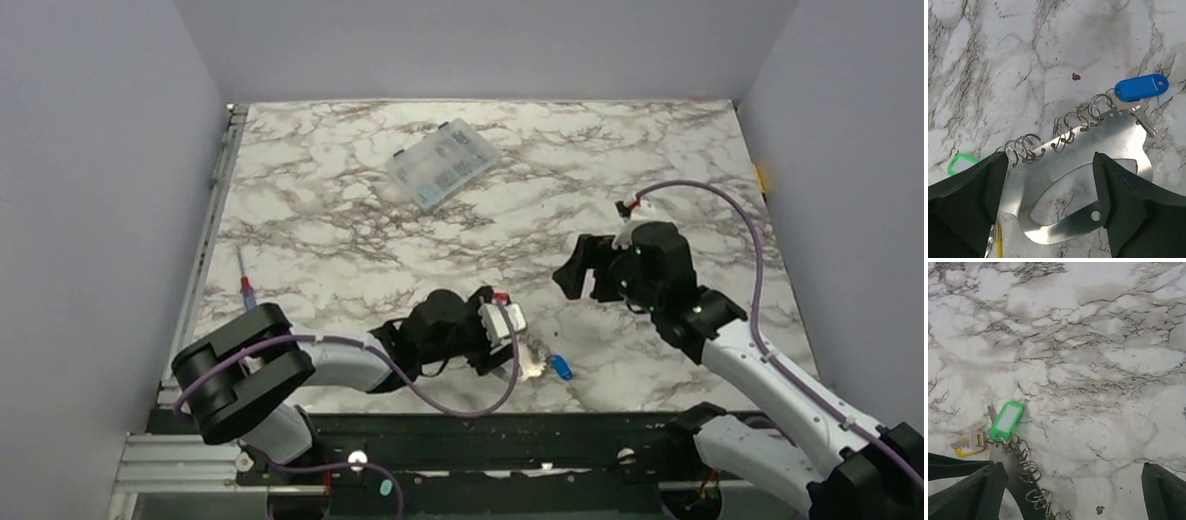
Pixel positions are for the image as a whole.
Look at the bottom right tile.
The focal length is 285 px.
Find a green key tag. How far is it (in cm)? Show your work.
Location: (1006, 421)
Edge pixels: (995, 441), (1016, 401)
Span in pixels = √((1016 - 995)² + (441 - 401)²) = 45 px
Actual span ≈ 4.8 cm
Distance from the camera = focal length × actual span / span in pixels = 285 × 4.8 / 45 = 30.4 cm
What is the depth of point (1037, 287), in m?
0.32
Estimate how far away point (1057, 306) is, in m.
0.31
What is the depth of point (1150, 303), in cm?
27.1
